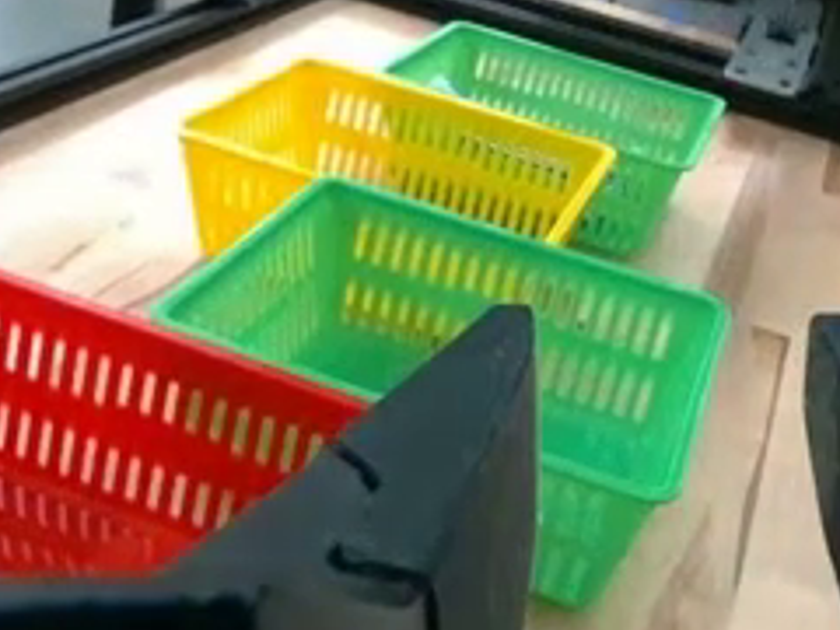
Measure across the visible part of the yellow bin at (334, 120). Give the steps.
True size: about 19.2 cm
Edge pixels: (187, 159), (603, 147)
Size in the image = sqrt((603 - 187)^2 + (159 - 147)^2) = 416 px
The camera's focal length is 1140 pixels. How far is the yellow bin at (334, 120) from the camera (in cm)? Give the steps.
Depth = focal length * true size / size in the image = 1140 * 19.2 / 416 = 52.6 cm
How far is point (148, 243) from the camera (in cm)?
52.7
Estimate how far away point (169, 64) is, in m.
0.72
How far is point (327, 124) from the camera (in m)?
0.57
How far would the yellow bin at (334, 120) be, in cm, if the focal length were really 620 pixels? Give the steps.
Depth = focal length * true size / size in the image = 620 * 19.2 / 416 = 28.6 cm
